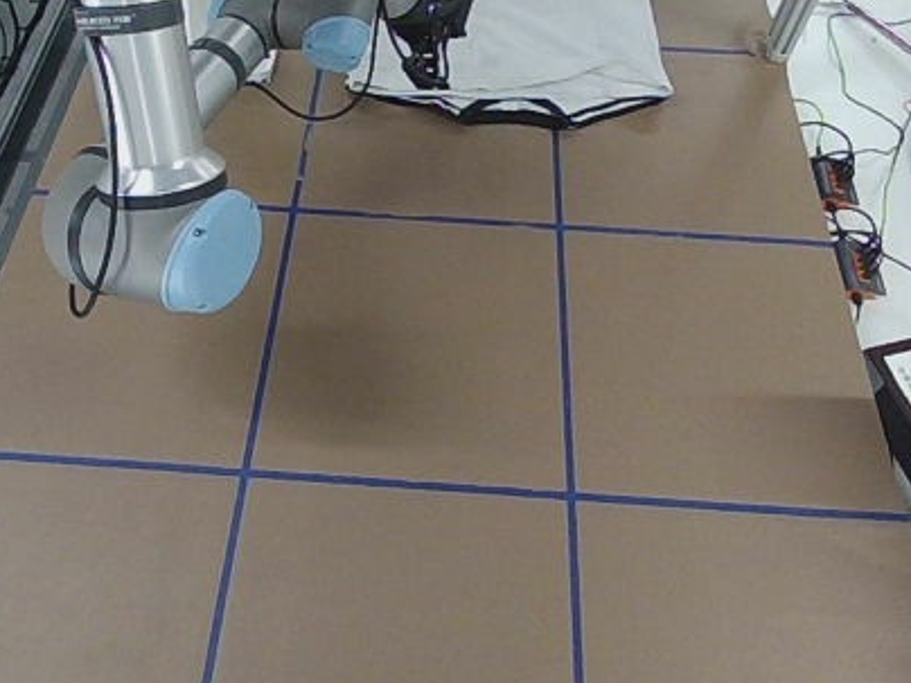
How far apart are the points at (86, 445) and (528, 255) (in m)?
0.65
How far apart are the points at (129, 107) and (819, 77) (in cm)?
134.4
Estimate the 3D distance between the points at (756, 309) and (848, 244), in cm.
26.9
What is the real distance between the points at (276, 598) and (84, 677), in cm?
21.4
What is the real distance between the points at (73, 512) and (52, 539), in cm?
3.6
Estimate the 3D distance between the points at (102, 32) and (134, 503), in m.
0.59
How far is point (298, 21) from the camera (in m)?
1.02
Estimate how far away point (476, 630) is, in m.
0.92
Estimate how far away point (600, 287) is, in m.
1.18
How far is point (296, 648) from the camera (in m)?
0.91
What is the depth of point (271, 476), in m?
1.02
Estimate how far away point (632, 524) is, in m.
0.99
